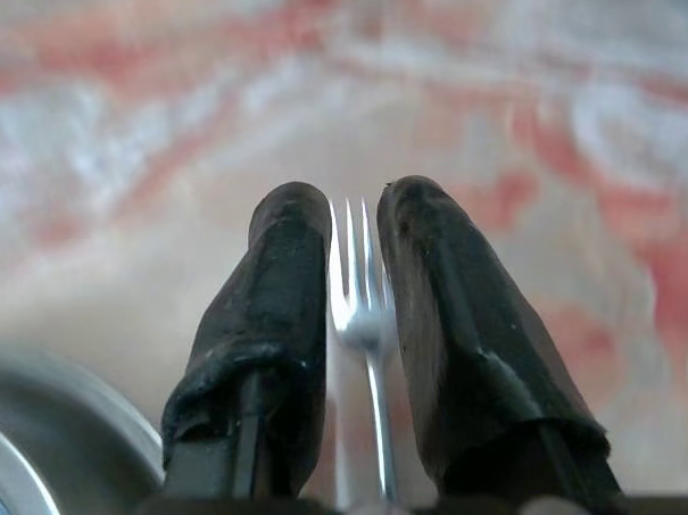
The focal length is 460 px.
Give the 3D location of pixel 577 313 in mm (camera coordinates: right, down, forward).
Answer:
(81, 19, 161)

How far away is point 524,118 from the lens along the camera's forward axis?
0.226 m

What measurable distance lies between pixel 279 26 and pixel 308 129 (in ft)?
0.335

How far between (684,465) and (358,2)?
292 millimetres

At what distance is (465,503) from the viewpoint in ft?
0.205

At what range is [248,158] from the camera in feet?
0.679

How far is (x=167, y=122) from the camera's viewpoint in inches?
8.78

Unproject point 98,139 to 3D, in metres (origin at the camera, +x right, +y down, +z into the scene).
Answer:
(-0.117, -0.056, 0.215)

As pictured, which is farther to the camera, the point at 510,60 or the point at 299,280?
the point at 510,60

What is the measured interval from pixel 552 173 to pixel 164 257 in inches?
6.57

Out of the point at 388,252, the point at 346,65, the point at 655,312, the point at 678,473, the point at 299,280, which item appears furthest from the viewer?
the point at 346,65

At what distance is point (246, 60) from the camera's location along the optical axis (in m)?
0.255

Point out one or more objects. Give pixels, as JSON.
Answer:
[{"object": "silver fork", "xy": [357, 299]}]

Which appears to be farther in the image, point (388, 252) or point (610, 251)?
point (610, 251)

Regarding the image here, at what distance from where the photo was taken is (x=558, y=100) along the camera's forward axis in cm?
23.5

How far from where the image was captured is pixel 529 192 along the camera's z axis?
0.642 feet

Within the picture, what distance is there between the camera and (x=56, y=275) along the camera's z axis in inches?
6.60

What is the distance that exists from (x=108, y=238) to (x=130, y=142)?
59 mm
